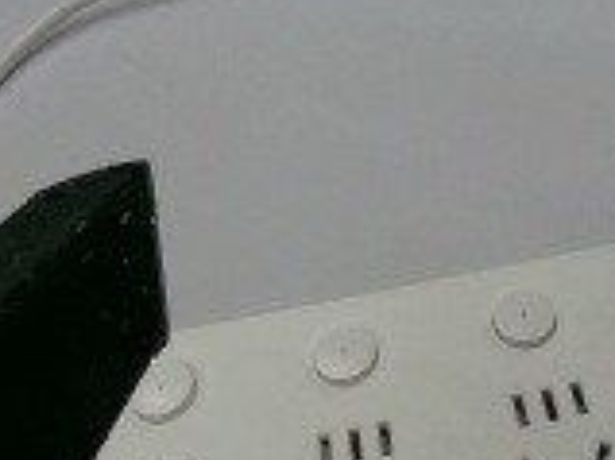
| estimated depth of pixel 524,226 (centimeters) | 24.5 |
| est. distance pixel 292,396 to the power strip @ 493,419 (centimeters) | 4.4 |
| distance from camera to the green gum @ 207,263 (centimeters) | no green gum in this image |
